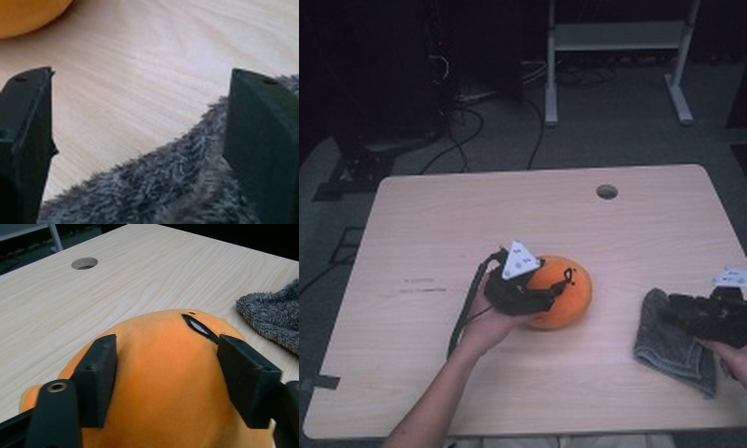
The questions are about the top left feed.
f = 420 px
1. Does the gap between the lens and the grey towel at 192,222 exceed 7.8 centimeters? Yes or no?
yes
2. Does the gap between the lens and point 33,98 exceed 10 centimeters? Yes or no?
no
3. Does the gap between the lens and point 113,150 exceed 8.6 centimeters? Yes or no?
yes
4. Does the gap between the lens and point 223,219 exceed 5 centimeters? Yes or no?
yes
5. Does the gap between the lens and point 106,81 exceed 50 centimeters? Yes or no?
no
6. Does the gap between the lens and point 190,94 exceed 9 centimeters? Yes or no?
yes
